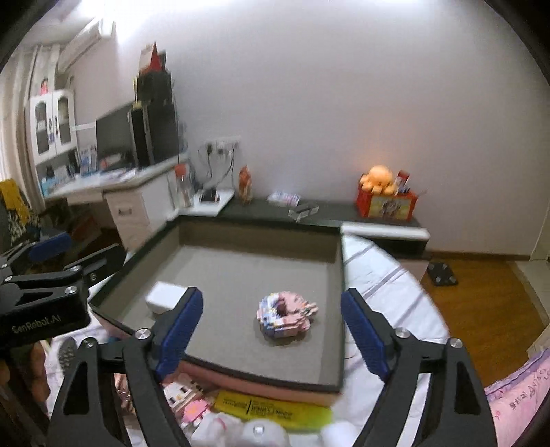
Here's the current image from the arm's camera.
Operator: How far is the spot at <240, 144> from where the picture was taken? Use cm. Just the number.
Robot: 119.5
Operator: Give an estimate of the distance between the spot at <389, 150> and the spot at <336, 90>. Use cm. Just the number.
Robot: 46.9
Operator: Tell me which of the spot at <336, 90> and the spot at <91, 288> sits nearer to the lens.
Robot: spot at <91, 288>
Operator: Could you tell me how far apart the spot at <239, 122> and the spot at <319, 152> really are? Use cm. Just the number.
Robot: 50.7
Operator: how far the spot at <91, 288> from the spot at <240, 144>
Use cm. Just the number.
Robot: 114.3
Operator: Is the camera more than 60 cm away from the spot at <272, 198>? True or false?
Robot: True
